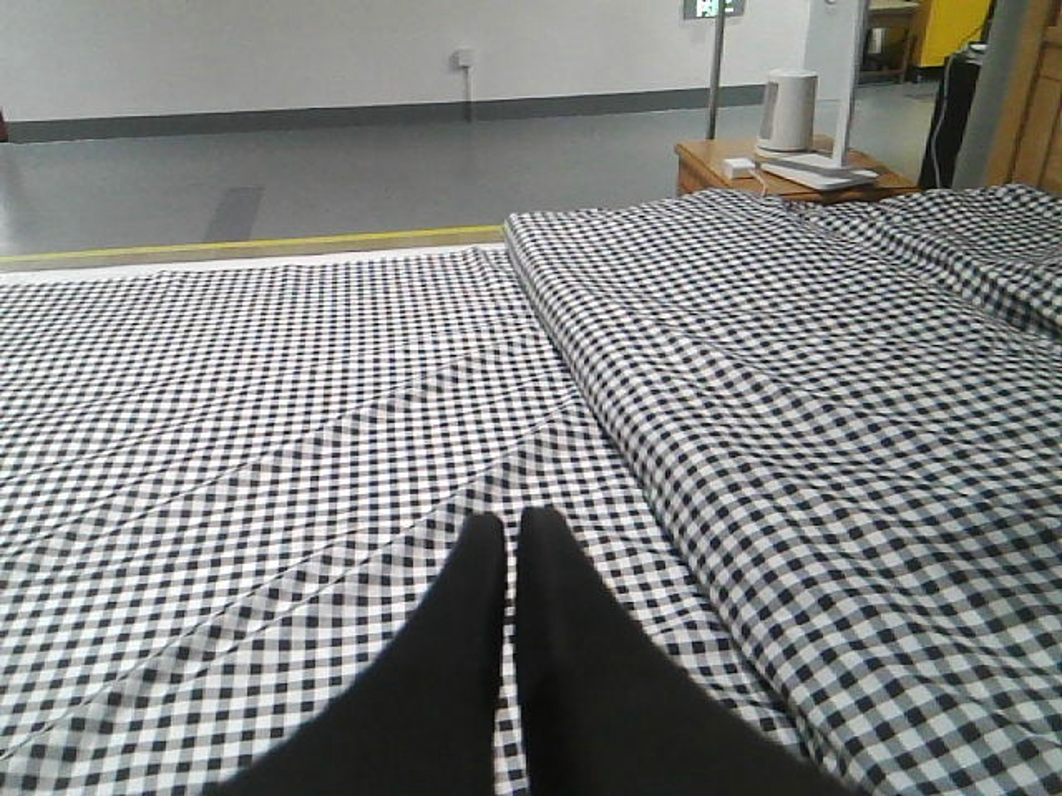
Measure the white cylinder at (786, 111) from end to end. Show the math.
Actual span ≈ 18.1 cm
Edge pixels: (783, 151), (790, 70)
Span in pixels = √((790 − 783)² + (151 − 70)²) = 81 px
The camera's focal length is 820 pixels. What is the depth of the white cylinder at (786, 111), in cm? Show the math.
Depth = focal length × actual span / span in pixels = 820 × 18.1 / 81 = 183.2 cm
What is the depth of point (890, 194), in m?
1.761
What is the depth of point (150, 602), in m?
0.718
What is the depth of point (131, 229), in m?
3.248
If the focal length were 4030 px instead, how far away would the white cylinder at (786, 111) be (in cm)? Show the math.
Depth = focal length × actual span / span in pixels = 4030 × 18.1 / 81 = 900.5 cm
